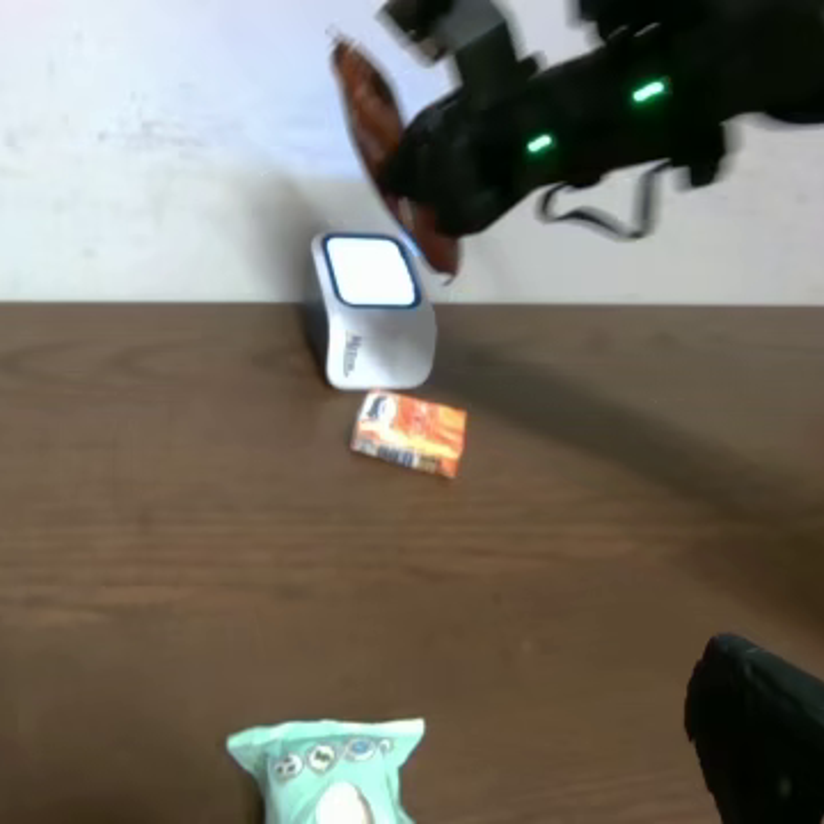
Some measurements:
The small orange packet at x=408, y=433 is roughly 8 centimetres across.
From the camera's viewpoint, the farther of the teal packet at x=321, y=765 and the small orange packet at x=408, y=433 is the small orange packet.
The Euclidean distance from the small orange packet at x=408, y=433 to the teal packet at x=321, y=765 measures 27 centimetres.
